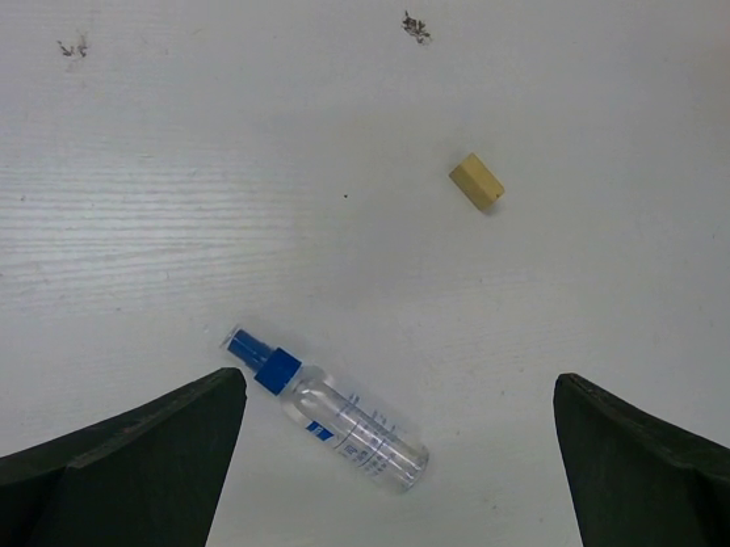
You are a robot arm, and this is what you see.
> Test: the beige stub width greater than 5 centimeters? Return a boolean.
false
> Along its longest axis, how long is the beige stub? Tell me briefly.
I'd guess 3.1 centimeters.
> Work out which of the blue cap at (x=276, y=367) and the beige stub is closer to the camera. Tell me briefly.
I'd say the blue cap.
